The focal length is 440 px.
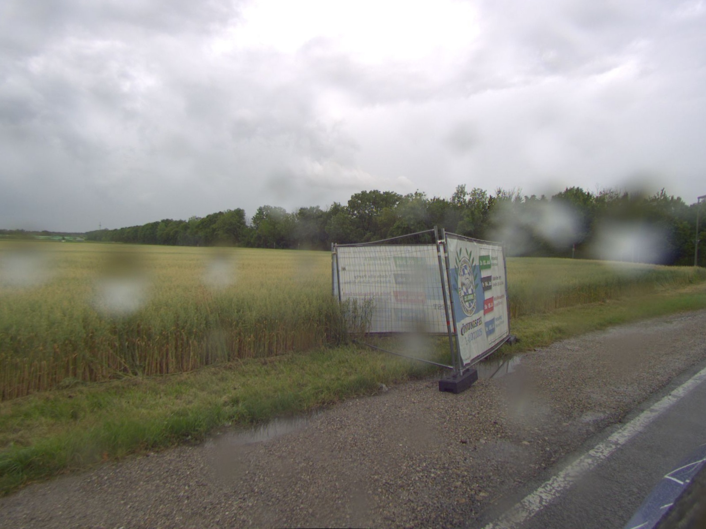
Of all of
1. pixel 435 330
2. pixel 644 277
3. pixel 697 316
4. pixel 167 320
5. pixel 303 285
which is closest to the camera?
pixel 167 320

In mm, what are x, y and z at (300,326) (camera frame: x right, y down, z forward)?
(-941, 1063, 7789)

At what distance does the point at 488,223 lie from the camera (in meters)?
81.0

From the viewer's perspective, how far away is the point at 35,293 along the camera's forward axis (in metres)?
6.88

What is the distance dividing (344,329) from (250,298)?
185 centimetres

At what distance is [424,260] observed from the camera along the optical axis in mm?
8819

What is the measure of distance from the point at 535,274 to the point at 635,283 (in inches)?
276

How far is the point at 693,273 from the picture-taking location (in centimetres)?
2829

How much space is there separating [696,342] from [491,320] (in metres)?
4.42

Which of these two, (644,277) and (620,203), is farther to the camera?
(620,203)

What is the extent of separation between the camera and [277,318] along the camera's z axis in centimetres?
778

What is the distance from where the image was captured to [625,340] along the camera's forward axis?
30.0 feet

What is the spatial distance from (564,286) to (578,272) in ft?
11.1

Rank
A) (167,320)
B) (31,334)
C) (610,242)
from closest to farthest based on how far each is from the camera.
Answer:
(31,334) < (167,320) < (610,242)

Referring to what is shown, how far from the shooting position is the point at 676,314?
13125mm

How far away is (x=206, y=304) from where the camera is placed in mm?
7172

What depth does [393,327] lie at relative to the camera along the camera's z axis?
903cm

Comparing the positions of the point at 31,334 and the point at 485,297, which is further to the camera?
the point at 485,297

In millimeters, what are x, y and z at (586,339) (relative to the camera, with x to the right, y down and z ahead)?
(4807, 1501, 9399)

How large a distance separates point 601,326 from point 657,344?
2547mm

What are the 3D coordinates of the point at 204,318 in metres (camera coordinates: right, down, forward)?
(-2.26, 0.79, 6.53)

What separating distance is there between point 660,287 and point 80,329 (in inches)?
1034

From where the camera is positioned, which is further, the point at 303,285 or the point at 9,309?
the point at 303,285
